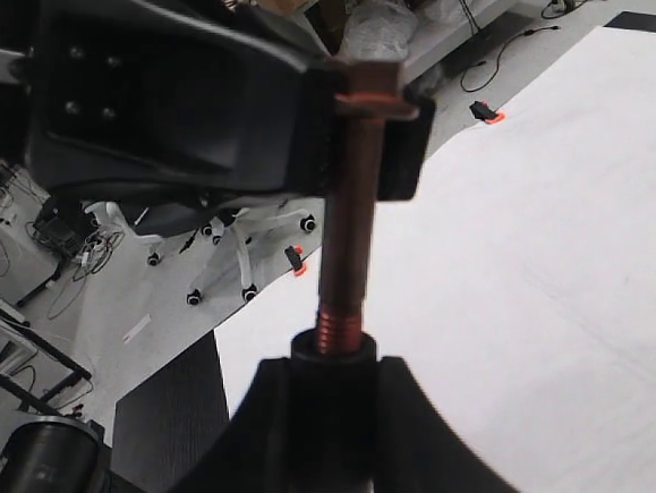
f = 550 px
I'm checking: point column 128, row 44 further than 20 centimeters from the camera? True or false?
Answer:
false
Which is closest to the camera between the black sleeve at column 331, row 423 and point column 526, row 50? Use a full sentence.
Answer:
Depth-wise, of the black sleeve at column 331, row 423 and point column 526, row 50, the nearer is the black sleeve at column 331, row 423.
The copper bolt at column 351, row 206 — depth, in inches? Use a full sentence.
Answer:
The camera sees the copper bolt at column 351, row 206 at a depth of 3.8 inches.
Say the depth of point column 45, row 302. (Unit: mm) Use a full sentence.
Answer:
The z-distance from the camera to point column 45, row 302 is 3991 millimeters.
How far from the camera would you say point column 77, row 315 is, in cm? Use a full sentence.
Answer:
The camera is separated from point column 77, row 315 by 346.2 centimeters.
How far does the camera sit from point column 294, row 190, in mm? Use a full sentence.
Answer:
Point column 294, row 190 is at a depth of 96 millimeters.
